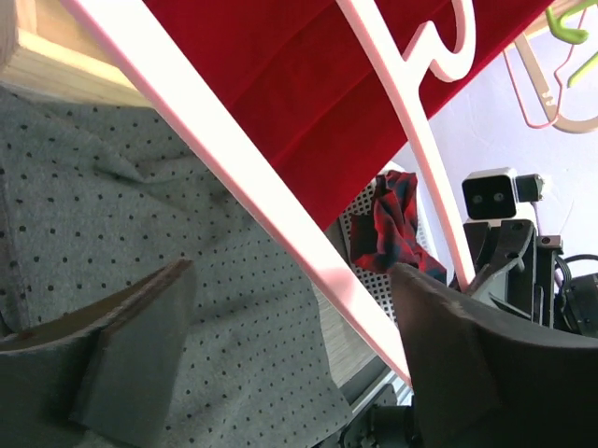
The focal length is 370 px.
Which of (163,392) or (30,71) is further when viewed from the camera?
(30,71)

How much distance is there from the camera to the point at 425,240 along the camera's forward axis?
824mm

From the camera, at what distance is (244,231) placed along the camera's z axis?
0.452 meters

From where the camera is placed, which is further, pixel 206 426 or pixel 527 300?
pixel 206 426

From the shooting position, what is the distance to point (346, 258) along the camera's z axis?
0.683 metres

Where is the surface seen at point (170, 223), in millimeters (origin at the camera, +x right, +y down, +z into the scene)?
(-127, -2, 360)

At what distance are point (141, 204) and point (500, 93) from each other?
73.2cm

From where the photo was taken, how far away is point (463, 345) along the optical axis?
3.26 inches

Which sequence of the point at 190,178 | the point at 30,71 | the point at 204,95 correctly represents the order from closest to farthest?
the point at 204,95
the point at 30,71
the point at 190,178

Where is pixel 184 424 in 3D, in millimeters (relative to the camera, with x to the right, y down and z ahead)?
(-98, 168, 307)

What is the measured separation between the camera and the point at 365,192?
2.019 feet

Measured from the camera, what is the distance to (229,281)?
1.393 ft

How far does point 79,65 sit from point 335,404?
48.7 centimetres

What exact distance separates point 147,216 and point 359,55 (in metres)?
0.239

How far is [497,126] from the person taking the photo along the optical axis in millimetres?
749

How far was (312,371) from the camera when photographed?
0.497 meters

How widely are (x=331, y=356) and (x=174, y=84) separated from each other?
20.45 inches
